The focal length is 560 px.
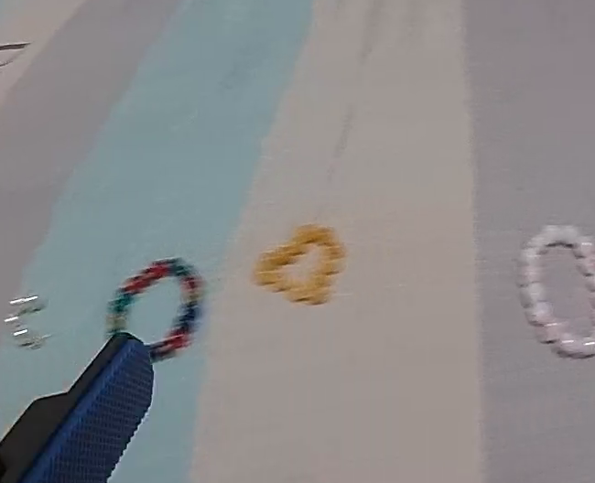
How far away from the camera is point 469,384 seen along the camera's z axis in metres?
0.27

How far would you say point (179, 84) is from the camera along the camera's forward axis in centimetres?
46.0

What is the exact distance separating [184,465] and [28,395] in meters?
0.11

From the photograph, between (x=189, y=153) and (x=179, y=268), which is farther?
(x=189, y=153)

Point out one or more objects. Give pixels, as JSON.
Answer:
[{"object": "pale pink bead bracelet", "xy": [567, 292]}, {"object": "yellow bead bracelet", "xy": [300, 273]}, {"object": "multicoloured bead bracelet", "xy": [156, 308]}]

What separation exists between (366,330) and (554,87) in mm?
249

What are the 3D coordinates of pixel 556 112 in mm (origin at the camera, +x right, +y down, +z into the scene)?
(189, -93, 375)

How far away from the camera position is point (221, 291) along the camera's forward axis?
0.33 m

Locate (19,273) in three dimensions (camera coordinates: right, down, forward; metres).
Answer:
(-0.196, 0.026, 0.362)

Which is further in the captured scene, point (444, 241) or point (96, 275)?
point (96, 275)

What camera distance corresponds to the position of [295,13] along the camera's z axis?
19.70 inches

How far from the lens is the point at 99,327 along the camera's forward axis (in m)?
0.33

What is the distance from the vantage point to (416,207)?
34.4 centimetres

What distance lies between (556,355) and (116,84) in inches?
16.33

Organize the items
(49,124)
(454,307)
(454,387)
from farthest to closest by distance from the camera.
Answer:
(49,124), (454,307), (454,387)

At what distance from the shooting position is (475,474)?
24.6 cm

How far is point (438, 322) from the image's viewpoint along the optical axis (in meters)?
0.30

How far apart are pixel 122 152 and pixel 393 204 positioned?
0.21m
